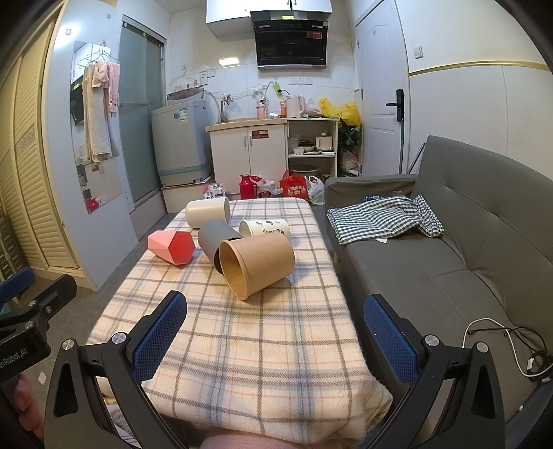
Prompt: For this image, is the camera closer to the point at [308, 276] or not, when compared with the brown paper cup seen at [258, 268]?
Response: No.

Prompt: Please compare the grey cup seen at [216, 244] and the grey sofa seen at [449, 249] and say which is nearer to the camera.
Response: The grey cup.

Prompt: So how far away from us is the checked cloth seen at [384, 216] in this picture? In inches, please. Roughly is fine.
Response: 34 in.

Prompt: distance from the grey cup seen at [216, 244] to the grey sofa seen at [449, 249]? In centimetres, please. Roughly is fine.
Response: 91 cm.

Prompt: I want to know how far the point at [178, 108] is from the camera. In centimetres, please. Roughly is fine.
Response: 153 cm.

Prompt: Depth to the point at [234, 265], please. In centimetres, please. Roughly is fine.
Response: 34 cm.

